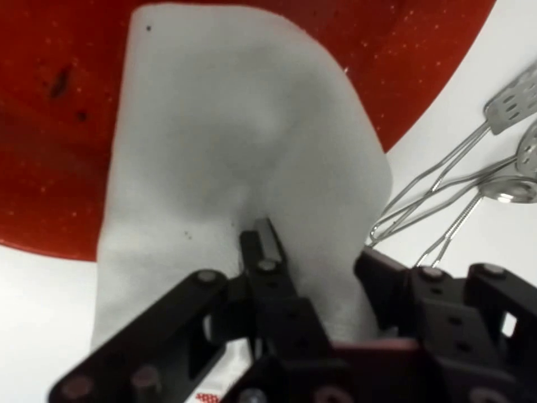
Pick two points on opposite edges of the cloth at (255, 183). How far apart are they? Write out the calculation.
Physical size ≈ 10.5 cm
Edges: (109, 174), (390, 193)
Size in pixels = sqrt((390 - 109)^2 + (193 - 174)^2) = 282 px
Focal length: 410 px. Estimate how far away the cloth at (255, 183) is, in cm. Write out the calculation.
Distance = focal length * physical size / size in pixels = 410 * 10.5 / 282 = 15.3 cm
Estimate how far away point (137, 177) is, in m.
0.16
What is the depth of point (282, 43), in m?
0.15
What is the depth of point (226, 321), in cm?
11.9
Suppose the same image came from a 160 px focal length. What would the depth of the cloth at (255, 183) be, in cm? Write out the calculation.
Distance = focal length * physical size / size in pixels = 160 * 10.5 / 282 = 6.0 cm
